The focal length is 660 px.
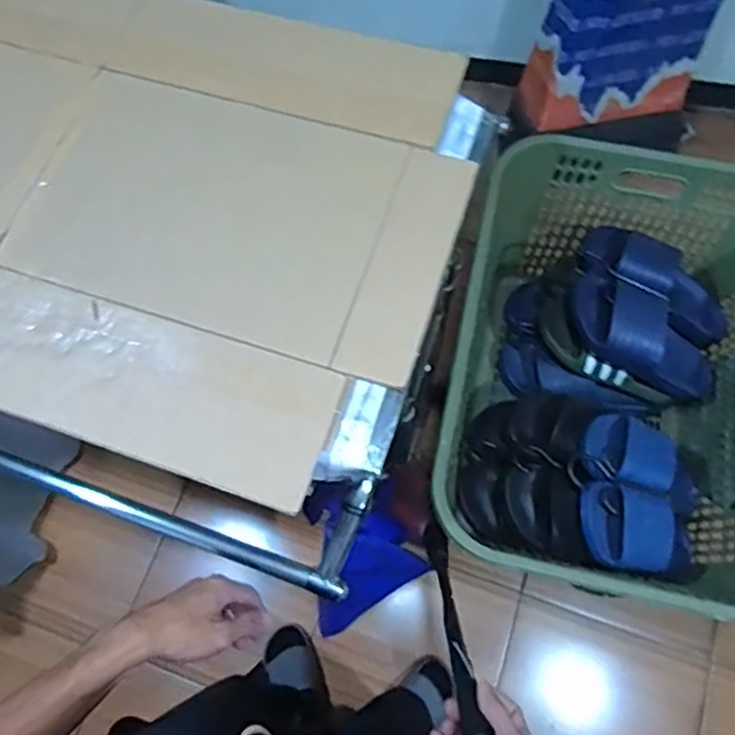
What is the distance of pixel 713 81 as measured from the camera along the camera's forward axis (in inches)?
67.86

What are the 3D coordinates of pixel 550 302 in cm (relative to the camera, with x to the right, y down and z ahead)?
(28.5, -10.3, 102.9)

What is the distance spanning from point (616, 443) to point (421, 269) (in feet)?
1.342

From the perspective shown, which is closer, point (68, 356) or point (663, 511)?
point (68, 356)

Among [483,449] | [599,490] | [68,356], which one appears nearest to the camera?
[68,356]

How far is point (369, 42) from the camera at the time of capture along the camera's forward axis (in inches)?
27.58

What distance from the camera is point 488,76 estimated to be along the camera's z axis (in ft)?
6.378

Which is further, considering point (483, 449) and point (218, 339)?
point (483, 449)

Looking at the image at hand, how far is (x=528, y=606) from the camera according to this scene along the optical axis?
4.670 ft

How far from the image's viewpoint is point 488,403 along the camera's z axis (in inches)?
41.02

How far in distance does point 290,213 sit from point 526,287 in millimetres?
564

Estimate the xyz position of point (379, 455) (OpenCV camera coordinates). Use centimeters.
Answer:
(1.0, 7.6, 57.8)

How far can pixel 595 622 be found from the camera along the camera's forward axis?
1.412m

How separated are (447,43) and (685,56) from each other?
0.678m

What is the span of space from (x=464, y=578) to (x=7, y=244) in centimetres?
121.0

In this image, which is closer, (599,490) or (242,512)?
(599,490)

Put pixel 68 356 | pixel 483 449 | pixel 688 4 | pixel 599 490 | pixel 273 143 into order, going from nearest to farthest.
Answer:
pixel 68 356
pixel 273 143
pixel 599 490
pixel 483 449
pixel 688 4

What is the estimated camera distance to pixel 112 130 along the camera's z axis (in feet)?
2.285

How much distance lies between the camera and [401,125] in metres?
0.679

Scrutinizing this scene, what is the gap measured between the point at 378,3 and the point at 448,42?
0.806 feet

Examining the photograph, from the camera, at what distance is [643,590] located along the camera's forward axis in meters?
0.704

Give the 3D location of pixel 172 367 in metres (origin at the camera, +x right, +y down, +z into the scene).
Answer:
(-0.181, 0.000, 0.609)

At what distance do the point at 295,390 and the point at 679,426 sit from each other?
70.5cm
